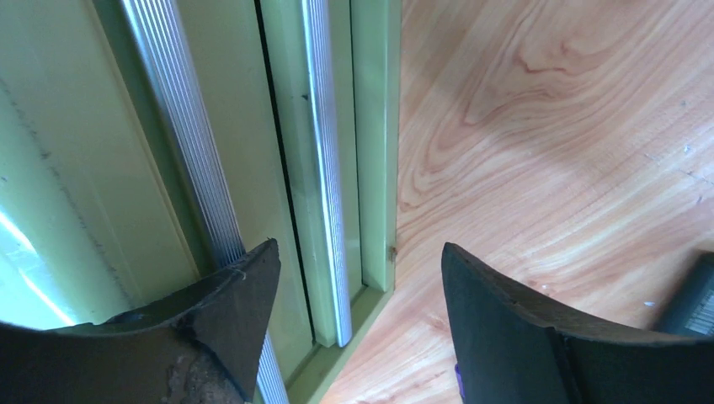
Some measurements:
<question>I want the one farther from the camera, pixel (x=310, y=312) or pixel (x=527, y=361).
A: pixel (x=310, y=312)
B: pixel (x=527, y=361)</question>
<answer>A: pixel (x=310, y=312)</answer>
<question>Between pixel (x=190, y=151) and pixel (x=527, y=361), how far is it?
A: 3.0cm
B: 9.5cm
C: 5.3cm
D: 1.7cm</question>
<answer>B: 9.5cm</answer>
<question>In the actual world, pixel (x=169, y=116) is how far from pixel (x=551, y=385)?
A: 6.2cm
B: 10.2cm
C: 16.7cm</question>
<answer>B: 10.2cm</answer>
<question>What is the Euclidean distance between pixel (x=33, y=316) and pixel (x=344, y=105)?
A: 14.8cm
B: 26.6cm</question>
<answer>A: 14.8cm</answer>
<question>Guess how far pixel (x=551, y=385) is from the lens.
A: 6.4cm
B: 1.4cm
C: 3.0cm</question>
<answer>A: 6.4cm</answer>
